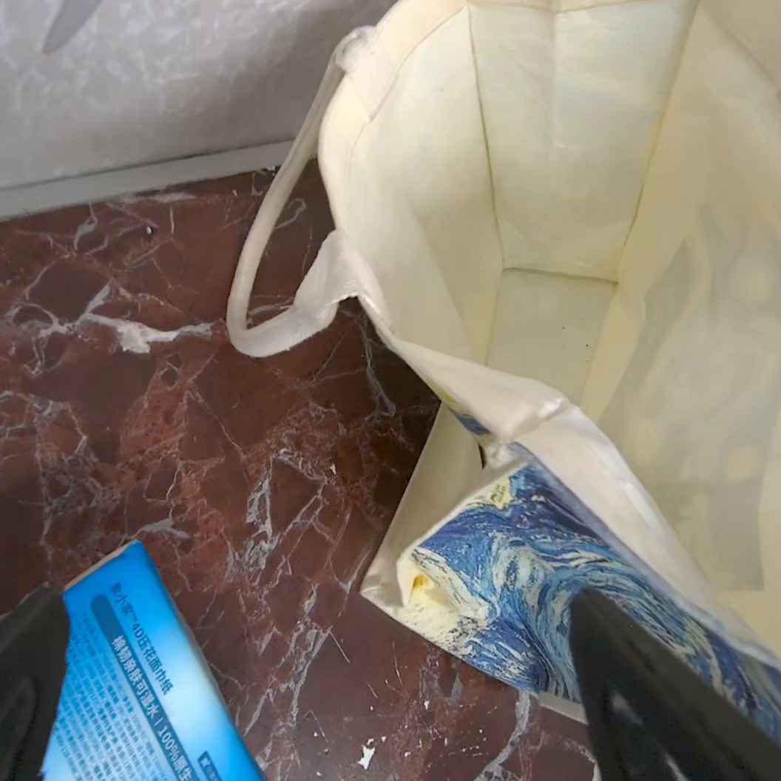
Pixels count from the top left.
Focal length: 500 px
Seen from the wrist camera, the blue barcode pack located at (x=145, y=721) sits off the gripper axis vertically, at 149 millimeters down.
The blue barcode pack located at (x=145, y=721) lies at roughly 215 millimeters from the camera.
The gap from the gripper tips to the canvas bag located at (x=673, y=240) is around 371 millimeters.
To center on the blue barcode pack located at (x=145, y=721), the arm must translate left.
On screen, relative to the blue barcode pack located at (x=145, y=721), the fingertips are higher.
